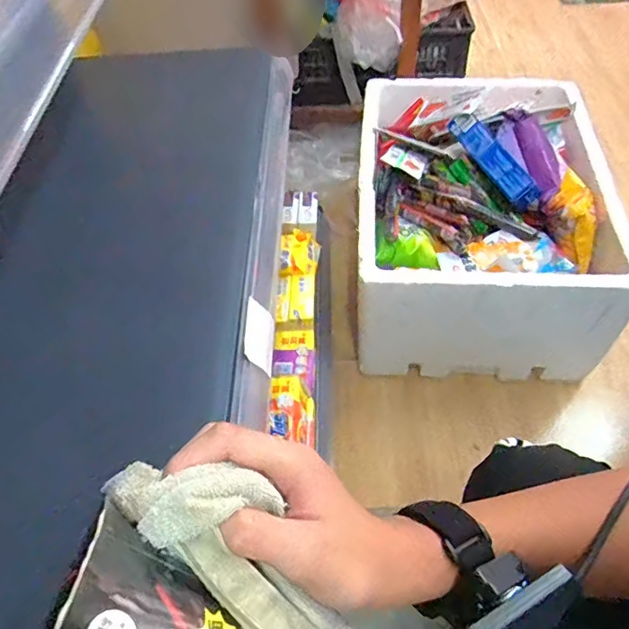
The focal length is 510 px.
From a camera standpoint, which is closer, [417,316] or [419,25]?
[417,316]

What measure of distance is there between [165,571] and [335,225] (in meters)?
1.052

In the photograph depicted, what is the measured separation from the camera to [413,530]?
0.896 feet

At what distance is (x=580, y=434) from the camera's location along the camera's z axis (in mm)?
930

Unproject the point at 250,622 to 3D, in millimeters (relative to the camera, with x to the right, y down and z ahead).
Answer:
(-28, 134, 219)

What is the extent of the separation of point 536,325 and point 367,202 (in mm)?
358

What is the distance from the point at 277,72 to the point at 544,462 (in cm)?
70.0

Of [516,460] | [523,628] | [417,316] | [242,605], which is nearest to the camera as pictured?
[242,605]

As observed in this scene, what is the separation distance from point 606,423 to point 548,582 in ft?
2.635

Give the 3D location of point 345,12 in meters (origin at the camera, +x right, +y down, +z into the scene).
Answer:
(0.071, -0.674, 1.181)

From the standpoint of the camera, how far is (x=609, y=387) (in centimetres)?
97.7

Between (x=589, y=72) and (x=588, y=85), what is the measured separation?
0.043 meters

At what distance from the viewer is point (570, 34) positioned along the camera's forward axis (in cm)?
186.8

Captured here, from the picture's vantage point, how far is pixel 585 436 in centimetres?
92.5

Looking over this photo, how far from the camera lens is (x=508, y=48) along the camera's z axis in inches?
71.40

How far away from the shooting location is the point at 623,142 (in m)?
1.356

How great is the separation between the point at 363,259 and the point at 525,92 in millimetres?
642

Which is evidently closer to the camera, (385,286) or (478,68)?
(385,286)

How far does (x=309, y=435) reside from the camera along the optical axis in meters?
0.704

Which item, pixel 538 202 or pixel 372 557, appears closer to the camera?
pixel 372 557

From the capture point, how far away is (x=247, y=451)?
0.252 meters

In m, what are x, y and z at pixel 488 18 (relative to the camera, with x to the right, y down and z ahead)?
(0.615, -1.045, 1.848)

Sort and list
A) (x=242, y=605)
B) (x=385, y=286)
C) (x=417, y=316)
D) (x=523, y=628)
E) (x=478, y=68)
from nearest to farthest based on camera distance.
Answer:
(x=242, y=605)
(x=523, y=628)
(x=385, y=286)
(x=417, y=316)
(x=478, y=68)
